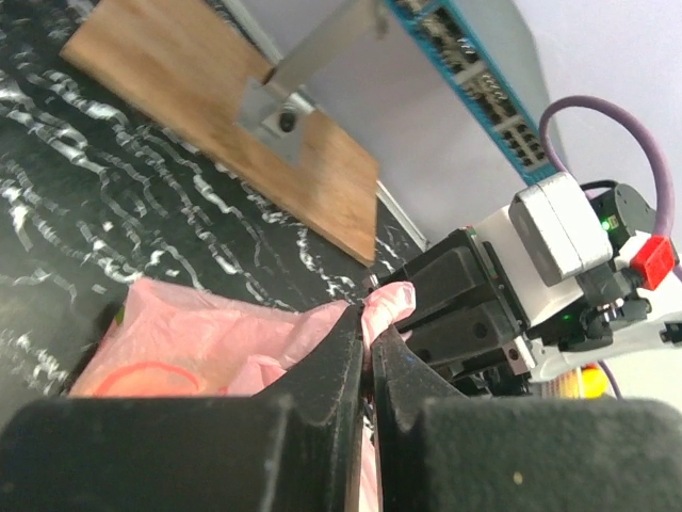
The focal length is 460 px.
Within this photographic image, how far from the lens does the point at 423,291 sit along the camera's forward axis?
236 mm

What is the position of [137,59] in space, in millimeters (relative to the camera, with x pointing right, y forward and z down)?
(-212, 498, -207)

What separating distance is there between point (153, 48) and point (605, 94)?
62.3 centimetres

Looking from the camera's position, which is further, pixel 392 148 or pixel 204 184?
pixel 392 148

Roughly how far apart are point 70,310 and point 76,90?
215 millimetres

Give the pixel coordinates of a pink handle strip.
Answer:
(390,304)

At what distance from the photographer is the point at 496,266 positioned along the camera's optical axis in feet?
0.752

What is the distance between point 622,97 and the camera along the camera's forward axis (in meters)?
0.663

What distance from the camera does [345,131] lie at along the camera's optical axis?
2.708 ft

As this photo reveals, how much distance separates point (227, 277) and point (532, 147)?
338 millimetres

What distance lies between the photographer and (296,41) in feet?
2.452

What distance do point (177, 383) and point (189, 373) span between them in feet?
0.038

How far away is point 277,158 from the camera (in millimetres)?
608

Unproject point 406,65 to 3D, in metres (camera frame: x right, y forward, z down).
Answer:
(0.104, 0.721, -0.300)

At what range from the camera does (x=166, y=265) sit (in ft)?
1.459

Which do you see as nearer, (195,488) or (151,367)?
(195,488)

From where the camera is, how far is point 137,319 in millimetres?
376

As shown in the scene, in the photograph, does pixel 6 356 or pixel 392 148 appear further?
pixel 392 148
